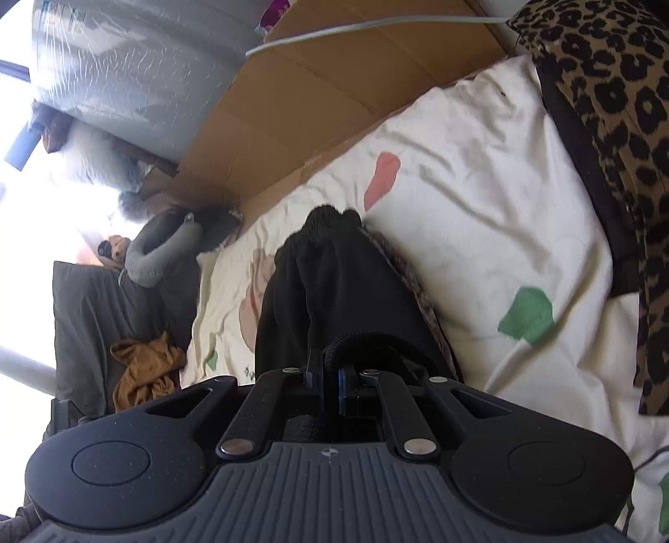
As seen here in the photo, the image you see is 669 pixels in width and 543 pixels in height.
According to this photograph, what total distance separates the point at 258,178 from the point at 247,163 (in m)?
0.06

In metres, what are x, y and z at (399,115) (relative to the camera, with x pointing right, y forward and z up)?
(0.087, 0.352, 0.216)

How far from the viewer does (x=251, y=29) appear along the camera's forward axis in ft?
1.40

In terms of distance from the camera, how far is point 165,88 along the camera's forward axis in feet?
1.56

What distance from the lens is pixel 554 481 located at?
38 mm

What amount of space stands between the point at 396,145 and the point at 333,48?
15.4 centimetres

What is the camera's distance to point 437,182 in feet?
0.91

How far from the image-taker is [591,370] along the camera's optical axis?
129 millimetres

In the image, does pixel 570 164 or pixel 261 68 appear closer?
pixel 570 164

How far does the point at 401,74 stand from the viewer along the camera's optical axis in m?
0.33

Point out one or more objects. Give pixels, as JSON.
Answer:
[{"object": "leopard-print cloth", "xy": [618, 124]}]

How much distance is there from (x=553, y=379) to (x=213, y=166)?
764 millimetres

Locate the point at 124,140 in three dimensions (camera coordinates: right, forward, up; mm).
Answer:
(-575, 658, 398)

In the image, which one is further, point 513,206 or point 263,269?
point 263,269

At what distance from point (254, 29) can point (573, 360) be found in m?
0.67

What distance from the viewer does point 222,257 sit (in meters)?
0.70

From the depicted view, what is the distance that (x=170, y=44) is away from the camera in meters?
0.38
